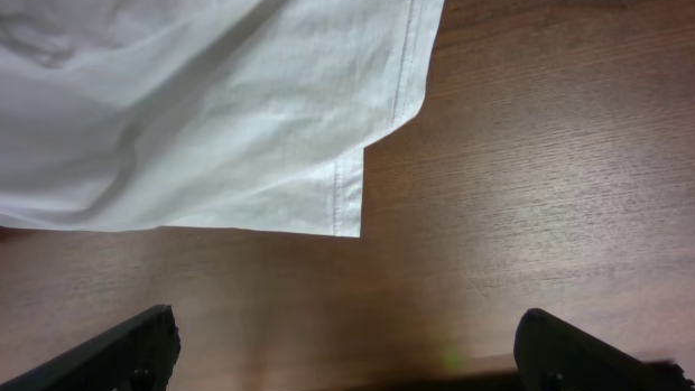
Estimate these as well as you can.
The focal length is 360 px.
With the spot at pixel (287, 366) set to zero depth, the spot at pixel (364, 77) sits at -0.121 m.
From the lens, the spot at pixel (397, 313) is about 0.319 m away.
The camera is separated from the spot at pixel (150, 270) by 0.312 m.
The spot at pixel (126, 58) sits 0.237 m from the camera.
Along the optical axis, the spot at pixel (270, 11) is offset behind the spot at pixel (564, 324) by 0.140 m.
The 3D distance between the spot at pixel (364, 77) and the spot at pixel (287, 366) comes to 0.281 m.
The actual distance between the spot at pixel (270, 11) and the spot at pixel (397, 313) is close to 0.253 m.
